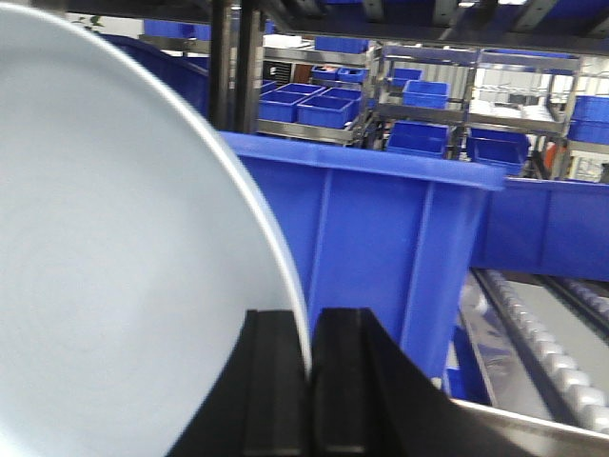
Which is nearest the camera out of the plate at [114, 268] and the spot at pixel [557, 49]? plate at [114, 268]
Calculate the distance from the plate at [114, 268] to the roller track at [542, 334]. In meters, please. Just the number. 0.554
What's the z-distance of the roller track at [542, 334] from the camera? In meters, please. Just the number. 0.559
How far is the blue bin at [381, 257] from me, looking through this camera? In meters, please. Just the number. 0.310
